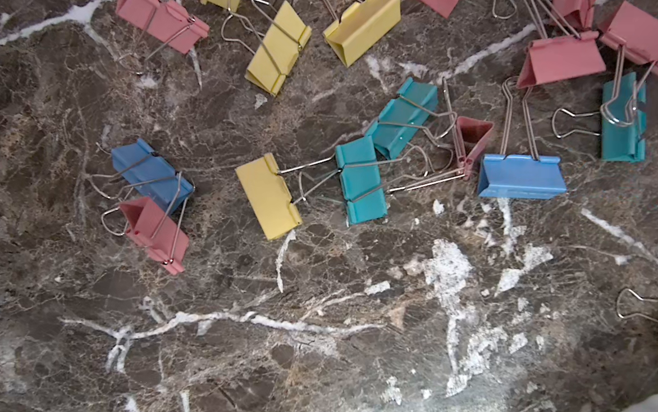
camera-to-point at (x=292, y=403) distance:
10 inches
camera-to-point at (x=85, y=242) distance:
10 inches
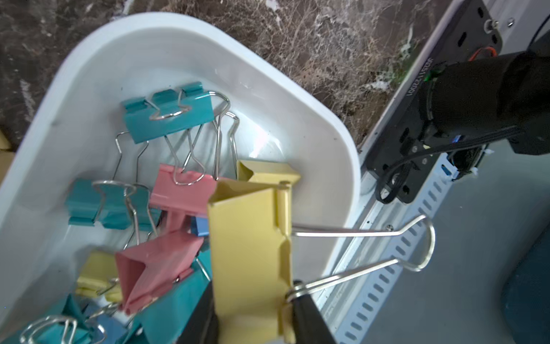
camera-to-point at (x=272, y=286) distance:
3 inches
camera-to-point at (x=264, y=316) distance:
3 inches
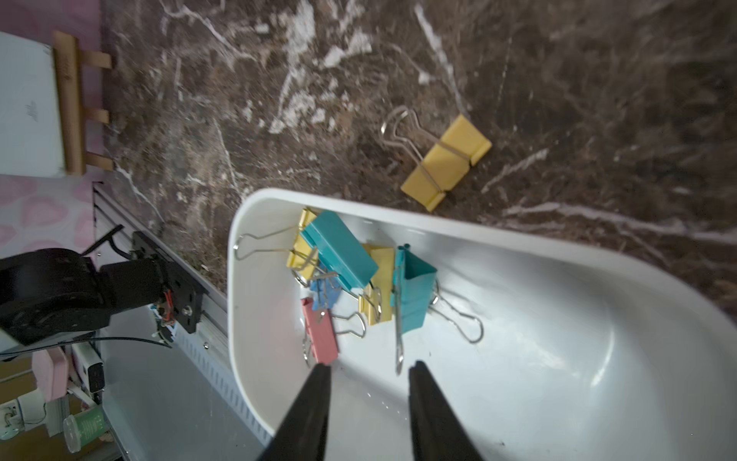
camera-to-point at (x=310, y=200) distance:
5 inches
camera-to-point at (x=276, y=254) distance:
8 inches
